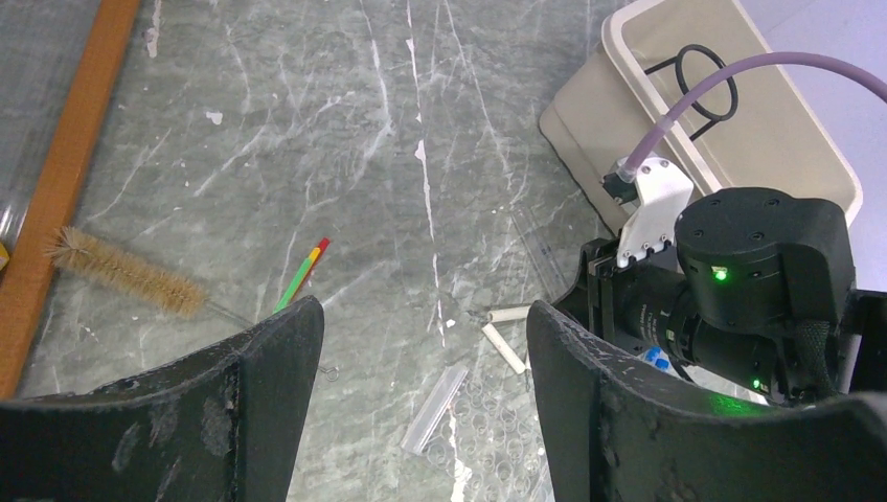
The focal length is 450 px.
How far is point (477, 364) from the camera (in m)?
0.401
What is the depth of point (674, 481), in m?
0.058
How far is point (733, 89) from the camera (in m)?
0.446
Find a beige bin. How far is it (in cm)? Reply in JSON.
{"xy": [768, 149], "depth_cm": 50.3}
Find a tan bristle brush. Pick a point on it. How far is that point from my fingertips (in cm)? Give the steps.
Where the fingertips would meet: pixel (423, 307), depth ≈ 14.9 cm
Tan bristle brush: pixel (82, 253), depth ≈ 28.6 cm
Forward = object depth - fingertip depth = 28.6 - 14.9 = 13.7 cm
Right of the fingertips ≈ -22.5 cm
Down from the fingertips ≈ -1.8 cm
Distance = √(forward² + right² + down²) = √(13.7² + (-22.5)² + (-1.8)²) = 26.4 cm
